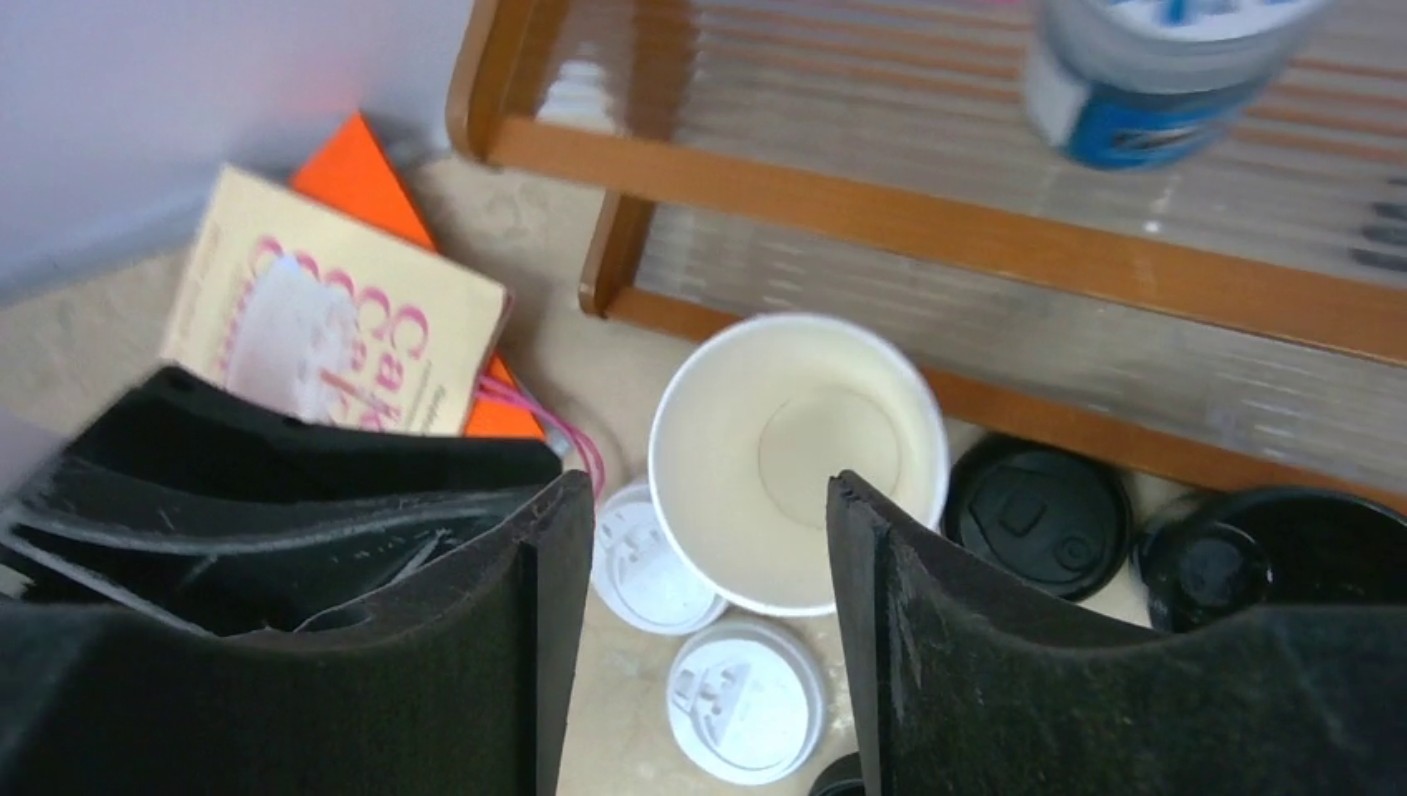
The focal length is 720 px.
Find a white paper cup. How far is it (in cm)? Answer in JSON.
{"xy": [769, 373], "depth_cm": 24.5}
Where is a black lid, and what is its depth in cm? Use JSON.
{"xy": [1037, 514], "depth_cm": 34.4}
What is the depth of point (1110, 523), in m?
0.336
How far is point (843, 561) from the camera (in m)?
0.126
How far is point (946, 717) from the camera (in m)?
0.071
